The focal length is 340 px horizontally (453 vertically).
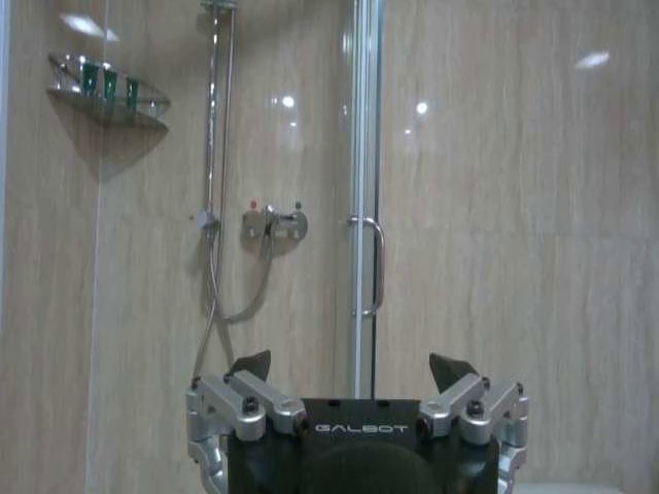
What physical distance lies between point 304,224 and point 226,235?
0.805ft

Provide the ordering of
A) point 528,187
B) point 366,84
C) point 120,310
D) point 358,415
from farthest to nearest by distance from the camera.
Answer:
1. point 528,187
2. point 120,310
3. point 366,84
4. point 358,415

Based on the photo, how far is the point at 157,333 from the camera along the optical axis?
1.020m

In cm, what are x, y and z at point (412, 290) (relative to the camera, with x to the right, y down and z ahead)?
(24.9, 10.5, 107.7)

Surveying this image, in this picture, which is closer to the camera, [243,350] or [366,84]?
[366,84]

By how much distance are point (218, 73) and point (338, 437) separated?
3.649ft

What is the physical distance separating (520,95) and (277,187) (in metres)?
0.845

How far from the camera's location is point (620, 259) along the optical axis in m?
1.116

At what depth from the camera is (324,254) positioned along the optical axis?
41.86 inches

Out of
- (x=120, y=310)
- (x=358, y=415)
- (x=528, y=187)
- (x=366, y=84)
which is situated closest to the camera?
(x=358, y=415)

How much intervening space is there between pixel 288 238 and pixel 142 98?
1.766ft

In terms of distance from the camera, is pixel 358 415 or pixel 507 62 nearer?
pixel 358 415

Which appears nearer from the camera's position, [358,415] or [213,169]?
[358,415]

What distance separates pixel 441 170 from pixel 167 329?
0.945 metres

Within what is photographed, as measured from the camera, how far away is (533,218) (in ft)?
3.648

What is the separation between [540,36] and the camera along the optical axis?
3.743 feet

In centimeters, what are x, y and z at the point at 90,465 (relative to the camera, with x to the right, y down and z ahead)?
(-72.9, 49.0, 99.2)

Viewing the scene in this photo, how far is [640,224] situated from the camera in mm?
1125

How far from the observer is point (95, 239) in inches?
40.26

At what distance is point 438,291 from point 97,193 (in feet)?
3.572

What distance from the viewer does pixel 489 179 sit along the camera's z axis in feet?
3.647

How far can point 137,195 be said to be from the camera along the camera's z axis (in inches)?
40.82

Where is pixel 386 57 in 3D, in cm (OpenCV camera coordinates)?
(17.1, -46.8, 110.5)
